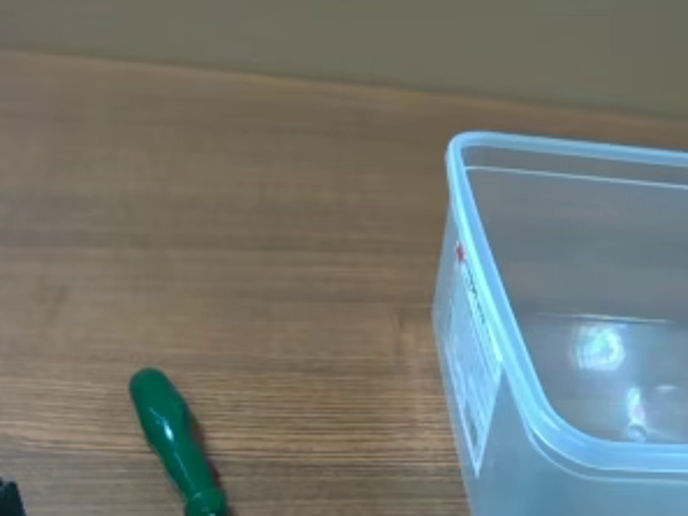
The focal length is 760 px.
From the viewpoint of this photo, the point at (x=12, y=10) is 22.2 inches away.
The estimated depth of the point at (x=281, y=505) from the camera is 11.2 inches.
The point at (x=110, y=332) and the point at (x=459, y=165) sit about 6.8 inches from each other.
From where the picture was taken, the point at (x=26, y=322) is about 13.6 inches away.
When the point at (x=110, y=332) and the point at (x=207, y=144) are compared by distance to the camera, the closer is the point at (x=110, y=332).
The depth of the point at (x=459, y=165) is 12.0 inches.
